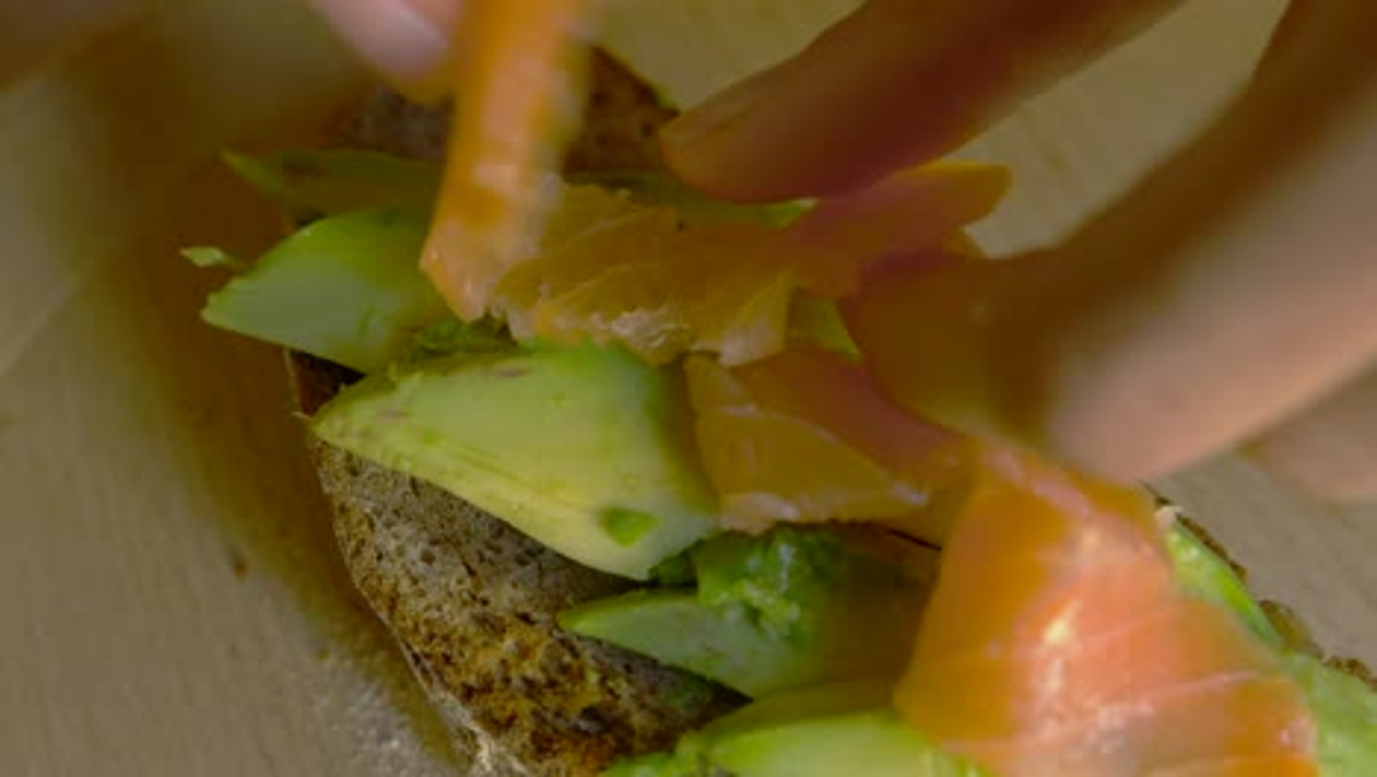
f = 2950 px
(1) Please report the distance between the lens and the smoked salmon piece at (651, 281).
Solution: Estimated at 338 millimeters.
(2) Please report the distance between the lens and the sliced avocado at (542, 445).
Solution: Estimated at 334 millimeters.
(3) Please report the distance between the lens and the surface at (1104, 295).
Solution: Estimated at 237 millimeters.
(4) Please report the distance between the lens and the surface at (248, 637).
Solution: Estimated at 393 millimeters.
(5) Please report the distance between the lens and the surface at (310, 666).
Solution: Estimated at 392 millimeters.
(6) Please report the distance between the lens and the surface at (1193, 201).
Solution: Estimated at 235 millimeters.
